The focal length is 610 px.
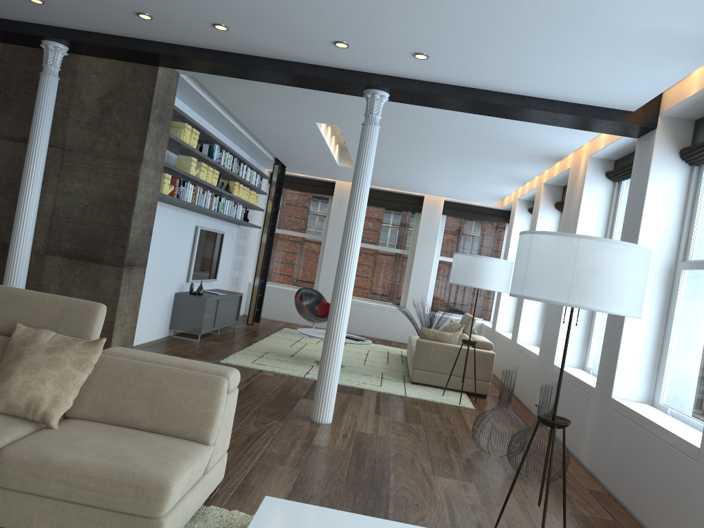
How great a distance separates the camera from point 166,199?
21.4 feet

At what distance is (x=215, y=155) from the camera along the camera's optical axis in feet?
25.9

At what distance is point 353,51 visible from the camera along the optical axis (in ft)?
15.3

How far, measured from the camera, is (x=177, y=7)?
4.39 metres

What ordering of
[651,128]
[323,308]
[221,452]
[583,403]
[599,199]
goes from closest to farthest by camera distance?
[221,452] → [651,128] → [583,403] → [599,199] → [323,308]

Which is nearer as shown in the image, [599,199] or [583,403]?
[583,403]

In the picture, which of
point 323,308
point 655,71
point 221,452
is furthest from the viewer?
point 323,308

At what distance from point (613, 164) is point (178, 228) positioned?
5.36 m

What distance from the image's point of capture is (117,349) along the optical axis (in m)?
3.39

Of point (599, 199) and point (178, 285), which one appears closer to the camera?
point (599, 199)

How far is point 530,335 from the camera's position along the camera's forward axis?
8.76 metres

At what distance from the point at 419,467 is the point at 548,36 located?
308 centimetres

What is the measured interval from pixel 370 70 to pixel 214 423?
3.23 meters

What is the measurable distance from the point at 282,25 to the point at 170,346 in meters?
4.60

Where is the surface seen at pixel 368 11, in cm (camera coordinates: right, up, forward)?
(10, 161, 390)

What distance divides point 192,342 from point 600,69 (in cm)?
604

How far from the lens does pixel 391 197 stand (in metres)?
12.5

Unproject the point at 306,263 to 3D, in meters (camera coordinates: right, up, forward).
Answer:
(-0.96, 0.01, 12.74)

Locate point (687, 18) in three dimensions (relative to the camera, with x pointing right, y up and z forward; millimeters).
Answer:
(1810, 1324, 3293)

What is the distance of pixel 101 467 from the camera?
2548mm

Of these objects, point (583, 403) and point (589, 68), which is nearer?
point (589, 68)

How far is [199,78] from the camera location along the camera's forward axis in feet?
20.4

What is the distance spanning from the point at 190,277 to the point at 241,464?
5.12 metres
